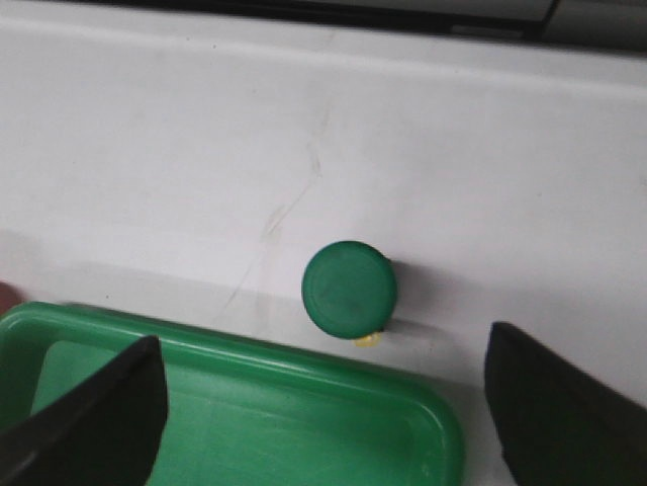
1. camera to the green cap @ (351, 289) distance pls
0.20 m.
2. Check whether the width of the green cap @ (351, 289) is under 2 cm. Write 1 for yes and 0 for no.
0
